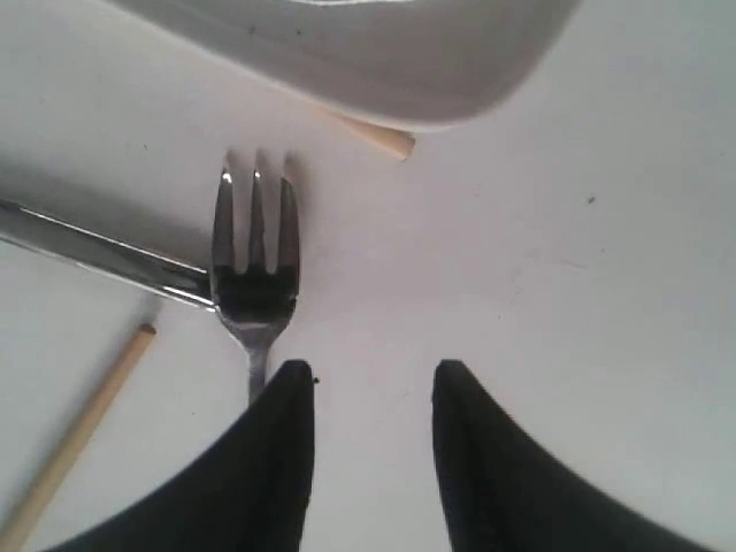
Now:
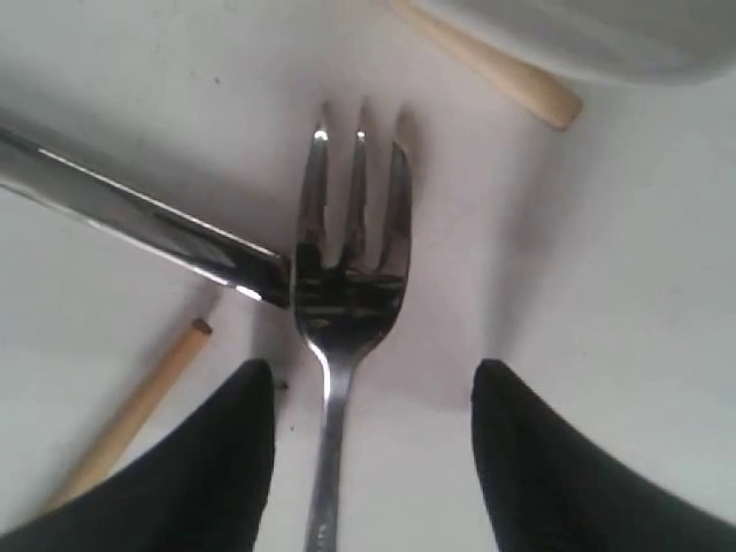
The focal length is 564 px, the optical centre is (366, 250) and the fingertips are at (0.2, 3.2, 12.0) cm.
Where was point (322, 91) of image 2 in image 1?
[225, 145]
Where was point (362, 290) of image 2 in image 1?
[266, 289]
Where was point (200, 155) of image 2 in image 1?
[135, 200]
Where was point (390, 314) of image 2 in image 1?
[285, 304]
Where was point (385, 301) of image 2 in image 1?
[284, 296]
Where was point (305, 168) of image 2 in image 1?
[216, 203]
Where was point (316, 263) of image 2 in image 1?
[231, 273]
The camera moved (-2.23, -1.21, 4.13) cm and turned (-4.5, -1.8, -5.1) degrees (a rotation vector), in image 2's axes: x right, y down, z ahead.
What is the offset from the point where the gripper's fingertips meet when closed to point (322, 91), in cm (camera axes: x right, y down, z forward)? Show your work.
Same point in image 1: (225, 145)
Lens distortion: small
With the camera's turn undone = (225, 145) rotated by (4.5, 1.8, 5.1) degrees = (253, 88)
Disparity in x = 253 - 322 = -69 px
Pixels from centre = 253 - 366 = -113 px
Depth = (focal length * move right - pixels from centre * move ahead) / disparity = (564 * (-2.23) - (-113) * 4.13) / (-69) = (-1257.72 - (-466.69)) / (-69) = -791.03 / (-69) = 11.5 cm
Right of the camera = (x - centre x) * depth / focal length = (322 - 366) * 11.5 / 564 = -0.9 cm
Down from the camera = (y - centre y) * depth / focal length = (91 - 250) * 11.5 / 564 = -3.2 cm
Offset = (right, down, depth) - fingertips = (-0.9, -3.2, 11.5) - (0.2, 3.2, 12.0) = (-1.1, -6.4, -0.5) cm
Would closing now pinch that exact spot? no
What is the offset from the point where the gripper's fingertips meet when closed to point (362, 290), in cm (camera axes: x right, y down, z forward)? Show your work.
Same point in image 1: (266, 289)
Lens distortion: small
With the camera's turn undone = (266, 289) rotated by (4.5, 1.8, 5.1) degrees = (283, 236)
Disparity in x = 283 - 362 = -79 px
Pixels from centre = 283 - 366 = -83 px
Depth = (focal length * move right - pixels from centre * move ahead) / disparity = (564 * (-2.23) - (-83) * 4.13) / (-79) = (-1257.72 - (-342.79)) / (-79) = -914.93 / (-79) = 11.6 cm
Right of the camera = (x - centre x) * depth / focal length = (362 - 366) * 11.6 / 564 = -0.1 cm
Down from the camera = (y - centre y) * depth / focal length = (290 - 250) * 11.6 / 564 = 0.8 cm
Offset = (right, down, depth) - fingertips = (-0.1, 0.8, 11.6) - (0.2, 3.2, 12.0) = (-0.3, -2.4, -0.4) cm
Would closing now pinch that exact spot? no
